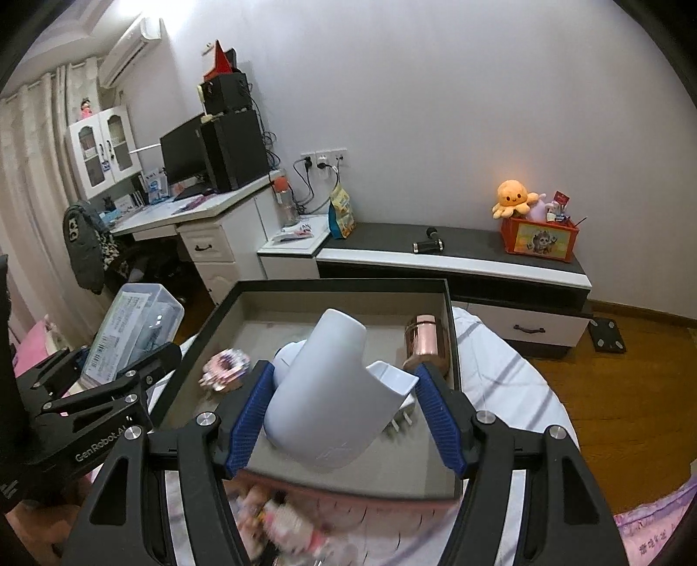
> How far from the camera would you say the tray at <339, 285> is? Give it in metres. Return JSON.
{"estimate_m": 0.33}
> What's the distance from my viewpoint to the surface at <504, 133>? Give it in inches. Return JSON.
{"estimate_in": 32}
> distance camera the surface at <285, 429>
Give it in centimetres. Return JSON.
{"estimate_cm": 8}
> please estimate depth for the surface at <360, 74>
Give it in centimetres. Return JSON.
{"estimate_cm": 87}
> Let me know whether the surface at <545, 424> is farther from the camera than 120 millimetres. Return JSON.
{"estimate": true}
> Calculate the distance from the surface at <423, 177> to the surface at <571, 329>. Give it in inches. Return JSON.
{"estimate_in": 37}
